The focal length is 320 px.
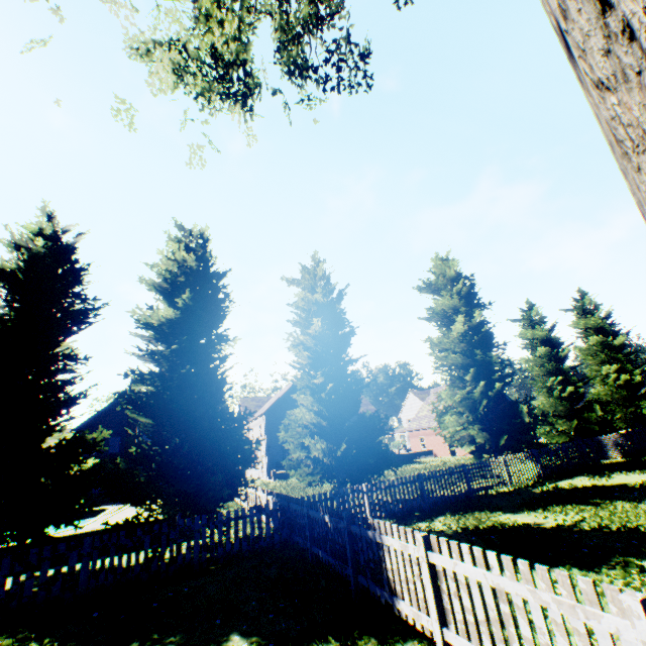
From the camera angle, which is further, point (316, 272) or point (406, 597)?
point (316, 272)

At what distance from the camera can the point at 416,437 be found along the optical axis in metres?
42.8

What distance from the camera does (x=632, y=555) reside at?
6363mm

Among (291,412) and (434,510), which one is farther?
(291,412)

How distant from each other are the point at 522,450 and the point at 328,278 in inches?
544

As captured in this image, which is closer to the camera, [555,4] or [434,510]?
[555,4]

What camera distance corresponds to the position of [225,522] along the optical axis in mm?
9203

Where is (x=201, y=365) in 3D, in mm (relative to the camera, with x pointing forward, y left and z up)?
(12289, 4628, -1632)

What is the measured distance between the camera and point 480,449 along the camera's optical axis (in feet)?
60.2

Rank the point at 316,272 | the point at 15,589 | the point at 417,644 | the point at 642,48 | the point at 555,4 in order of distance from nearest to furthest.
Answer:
the point at 642,48 → the point at 555,4 → the point at 417,644 → the point at 15,589 → the point at 316,272

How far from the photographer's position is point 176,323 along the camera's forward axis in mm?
11430

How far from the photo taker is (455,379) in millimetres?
19031

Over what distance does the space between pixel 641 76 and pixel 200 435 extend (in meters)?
11.6

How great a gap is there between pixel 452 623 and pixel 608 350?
29869mm

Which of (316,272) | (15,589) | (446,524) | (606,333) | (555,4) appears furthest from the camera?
(606,333)

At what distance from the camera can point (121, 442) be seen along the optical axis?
3353cm

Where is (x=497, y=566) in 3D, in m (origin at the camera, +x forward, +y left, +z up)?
(3.39, -1.83, -2.56)

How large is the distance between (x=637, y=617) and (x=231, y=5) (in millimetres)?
9127

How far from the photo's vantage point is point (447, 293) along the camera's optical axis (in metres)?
19.9

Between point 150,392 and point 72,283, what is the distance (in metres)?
5.16

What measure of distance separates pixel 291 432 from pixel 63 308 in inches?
381

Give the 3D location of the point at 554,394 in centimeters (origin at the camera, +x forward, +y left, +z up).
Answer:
(2089, -1498, -460)

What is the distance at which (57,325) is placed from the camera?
11000 millimetres
